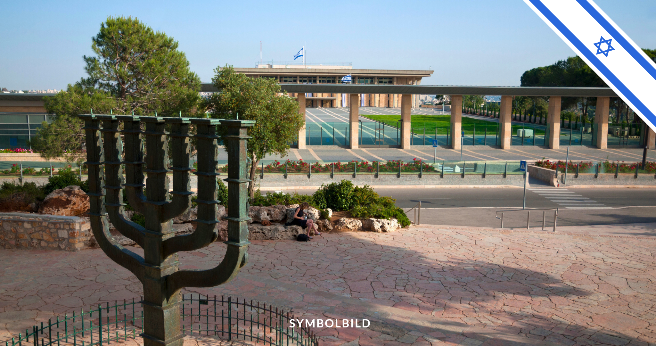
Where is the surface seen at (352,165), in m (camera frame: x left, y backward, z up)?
(-1.46, -27.17, 0.45)

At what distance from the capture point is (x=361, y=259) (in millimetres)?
11438

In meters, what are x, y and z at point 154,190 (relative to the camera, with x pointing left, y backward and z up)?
(1.98, -5.21, -0.20)

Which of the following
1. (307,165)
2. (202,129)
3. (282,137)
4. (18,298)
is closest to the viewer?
(202,129)

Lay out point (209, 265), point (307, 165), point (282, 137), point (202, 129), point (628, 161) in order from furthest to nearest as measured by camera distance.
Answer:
1. point (628, 161)
2. point (307, 165)
3. point (282, 137)
4. point (209, 265)
5. point (202, 129)

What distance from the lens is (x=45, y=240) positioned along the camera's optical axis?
11.7 m

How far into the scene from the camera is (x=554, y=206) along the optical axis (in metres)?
22.4

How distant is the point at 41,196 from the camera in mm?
14172

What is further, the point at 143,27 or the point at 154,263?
the point at 143,27

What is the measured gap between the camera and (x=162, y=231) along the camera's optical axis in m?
5.34

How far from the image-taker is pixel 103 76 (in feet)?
55.6

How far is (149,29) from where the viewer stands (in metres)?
16.8

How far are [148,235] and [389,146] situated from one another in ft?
126

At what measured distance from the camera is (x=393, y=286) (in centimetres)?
962

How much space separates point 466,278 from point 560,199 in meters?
16.4

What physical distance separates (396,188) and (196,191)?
11003 millimetres

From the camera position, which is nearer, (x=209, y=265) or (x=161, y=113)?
(x=209, y=265)

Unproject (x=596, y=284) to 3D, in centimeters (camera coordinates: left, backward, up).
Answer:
(-591, -1004, -245)

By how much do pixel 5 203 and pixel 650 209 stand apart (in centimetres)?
2570

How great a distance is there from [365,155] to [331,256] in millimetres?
26366

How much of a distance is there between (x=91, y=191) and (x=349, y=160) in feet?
91.8

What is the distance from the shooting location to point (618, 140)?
149ft

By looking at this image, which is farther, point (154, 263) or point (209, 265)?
point (209, 265)
